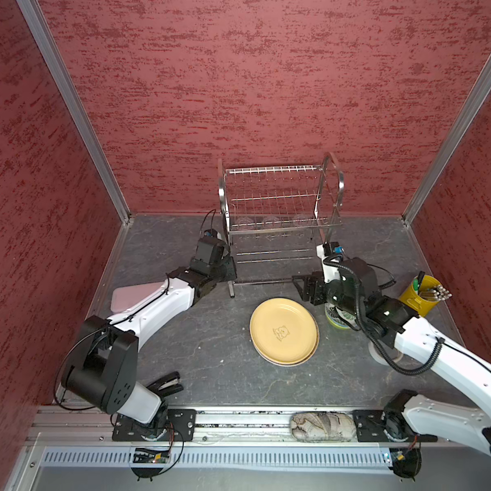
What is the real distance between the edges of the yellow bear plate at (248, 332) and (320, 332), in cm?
21.2
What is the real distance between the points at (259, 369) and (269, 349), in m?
0.065
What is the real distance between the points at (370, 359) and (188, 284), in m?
0.599
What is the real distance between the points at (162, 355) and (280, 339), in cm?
35.2
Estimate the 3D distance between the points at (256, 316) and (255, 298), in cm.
10.6
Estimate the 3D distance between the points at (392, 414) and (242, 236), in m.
0.651
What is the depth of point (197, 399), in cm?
79.8
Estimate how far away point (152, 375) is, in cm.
83.9
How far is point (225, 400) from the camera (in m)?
0.798
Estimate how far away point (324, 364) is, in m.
0.862
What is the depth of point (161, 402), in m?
0.658
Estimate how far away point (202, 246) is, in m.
0.684
